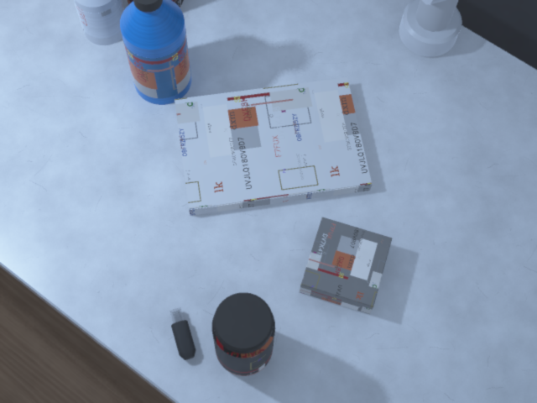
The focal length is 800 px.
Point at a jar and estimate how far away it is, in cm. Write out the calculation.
Pixel: (243, 333)
Endpoints: (212, 334), (273, 334)
Size in pixels = 273 - 212 = 61 px
True size ≈ 5.6 cm
Depth = focal length × true size / size in pixels = 800 × 5.6 / 61 = 73.4 cm
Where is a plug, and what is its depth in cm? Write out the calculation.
Pixel: (182, 335)
Endpoints: (175, 309), (189, 358)
Size in pixels = √((189 - 175)² + (358 - 309)²) = 51 px
True size ≈ 5.4 cm
Depth = focal length × true size / size in pixels = 800 × 5.4 / 51 = 84.7 cm
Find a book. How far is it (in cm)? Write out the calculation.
Pixel: (270, 146)
Endpoints: (182, 157), (359, 133)
Size in pixels = √((359 - 182)² + (157 - 133)²) = 179 px
True size ≈ 20.6 cm
Depth = focal length × true size / size in pixels = 800 × 20.6 / 179 = 92.1 cm
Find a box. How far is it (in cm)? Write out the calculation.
Pixel: (346, 265)
Endpoints: (335, 303), (357, 228)
Size in pixels = √((357 - 335)² + (303 - 228)²) = 78 px
True size ≈ 8.4 cm
Depth = focal length × true size / size in pixels = 800 × 8.4 / 78 = 86.2 cm
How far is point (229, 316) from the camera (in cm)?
74.1
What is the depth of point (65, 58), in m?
0.979
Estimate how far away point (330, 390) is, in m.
0.828
